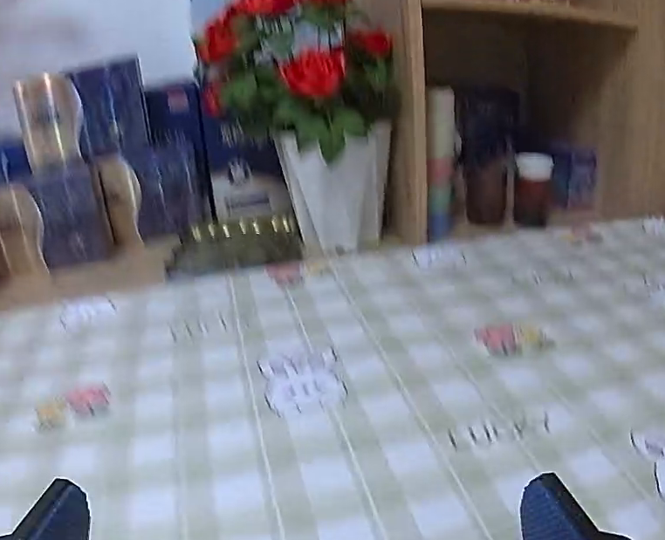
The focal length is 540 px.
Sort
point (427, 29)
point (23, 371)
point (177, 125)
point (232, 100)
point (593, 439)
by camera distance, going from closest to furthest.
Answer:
point (593, 439)
point (23, 371)
point (232, 100)
point (177, 125)
point (427, 29)

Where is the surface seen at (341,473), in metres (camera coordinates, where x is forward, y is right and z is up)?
(0.373, 0.008, -0.148)

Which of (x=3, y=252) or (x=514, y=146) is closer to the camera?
(x=3, y=252)

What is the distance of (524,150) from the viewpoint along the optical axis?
3.456 feet

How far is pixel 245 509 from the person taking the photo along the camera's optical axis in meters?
0.34

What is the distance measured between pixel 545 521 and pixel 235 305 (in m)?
0.54

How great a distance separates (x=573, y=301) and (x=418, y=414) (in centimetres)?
28.0

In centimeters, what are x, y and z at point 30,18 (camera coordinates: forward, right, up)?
(83.0, -56.3, 50.0)

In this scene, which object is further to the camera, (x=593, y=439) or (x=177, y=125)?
(x=177, y=125)

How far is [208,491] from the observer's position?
1.181ft

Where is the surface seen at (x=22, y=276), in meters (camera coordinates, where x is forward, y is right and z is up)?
(0.823, -0.536, 0.000)

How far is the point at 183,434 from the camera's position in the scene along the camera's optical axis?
16.49 inches

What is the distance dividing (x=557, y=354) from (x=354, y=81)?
0.43 m

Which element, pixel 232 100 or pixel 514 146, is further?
pixel 514 146

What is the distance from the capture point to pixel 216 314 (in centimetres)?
60.3

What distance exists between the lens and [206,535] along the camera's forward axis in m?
0.32

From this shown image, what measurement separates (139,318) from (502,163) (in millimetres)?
806

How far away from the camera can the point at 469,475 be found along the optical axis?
1.193 ft

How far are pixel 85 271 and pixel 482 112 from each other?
2.642 feet

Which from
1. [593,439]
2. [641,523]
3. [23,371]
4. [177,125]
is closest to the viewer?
[641,523]

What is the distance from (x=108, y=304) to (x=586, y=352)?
0.56 metres

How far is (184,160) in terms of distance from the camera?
0.87 m

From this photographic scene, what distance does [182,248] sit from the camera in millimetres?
852
